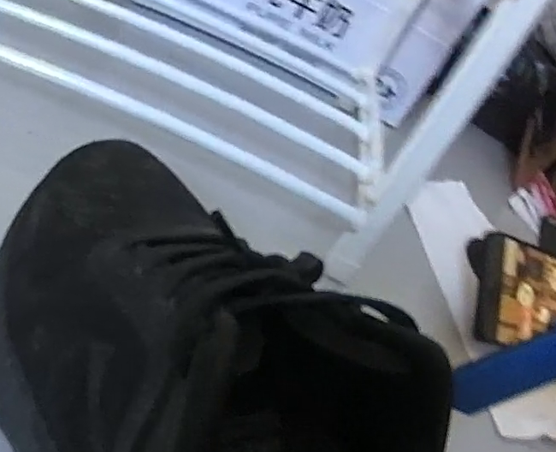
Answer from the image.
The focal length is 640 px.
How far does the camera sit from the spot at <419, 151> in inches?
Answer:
The camera sees the spot at <419, 151> at a depth of 13.4 inches.
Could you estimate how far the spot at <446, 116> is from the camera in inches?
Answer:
The distance from the camera to the spot at <446, 116> is 13.0 inches.
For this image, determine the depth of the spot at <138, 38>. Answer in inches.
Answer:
The distance between the lens and the spot at <138, 38> is 19.8 inches.
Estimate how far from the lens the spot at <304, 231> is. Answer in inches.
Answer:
The spot at <304, 231> has a depth from the camera of 16.2 inches.
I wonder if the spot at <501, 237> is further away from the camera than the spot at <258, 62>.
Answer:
No
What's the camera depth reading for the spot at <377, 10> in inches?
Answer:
The depth of the spot at <377, 10> is 21.8 inches.
